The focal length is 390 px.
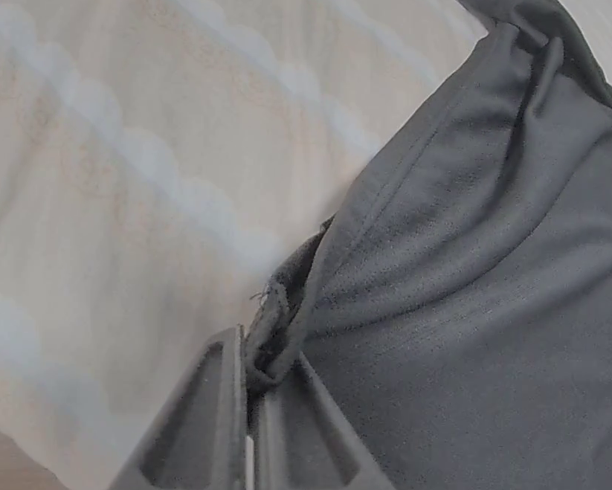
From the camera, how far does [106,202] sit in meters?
0.120

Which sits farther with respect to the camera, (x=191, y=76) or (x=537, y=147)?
(x=537, y=147)

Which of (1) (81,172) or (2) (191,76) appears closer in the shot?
(1) (81,172)

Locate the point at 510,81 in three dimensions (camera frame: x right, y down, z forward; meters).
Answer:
(0.135, -0.097, 0.221)

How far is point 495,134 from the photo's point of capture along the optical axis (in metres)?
0.201

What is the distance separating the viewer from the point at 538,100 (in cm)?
21.9

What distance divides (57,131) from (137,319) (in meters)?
0.072

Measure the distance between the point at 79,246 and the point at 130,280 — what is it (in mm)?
20

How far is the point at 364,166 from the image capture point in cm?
17.0

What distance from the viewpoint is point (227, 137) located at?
0.145m

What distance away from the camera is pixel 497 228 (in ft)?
0.563

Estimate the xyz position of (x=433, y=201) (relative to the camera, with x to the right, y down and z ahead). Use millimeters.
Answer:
(55, -17, 165)

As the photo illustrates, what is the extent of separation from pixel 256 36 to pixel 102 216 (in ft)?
0.361

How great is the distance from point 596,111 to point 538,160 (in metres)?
0.122

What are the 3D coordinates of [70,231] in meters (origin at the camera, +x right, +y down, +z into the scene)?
(-0.076, -0.001, 0.113)

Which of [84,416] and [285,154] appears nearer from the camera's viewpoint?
[84,416]

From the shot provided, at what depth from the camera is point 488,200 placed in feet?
0.590

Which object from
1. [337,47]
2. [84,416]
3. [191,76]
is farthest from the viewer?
[337,47]

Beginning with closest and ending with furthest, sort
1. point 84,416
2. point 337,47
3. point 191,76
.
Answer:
point 84,416 → point 191,76 → point 337,47

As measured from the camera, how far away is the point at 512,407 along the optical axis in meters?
0.158

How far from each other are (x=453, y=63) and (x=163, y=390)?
0.768ft

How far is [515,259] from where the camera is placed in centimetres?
17.9

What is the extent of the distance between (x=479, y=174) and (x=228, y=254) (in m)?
0.128
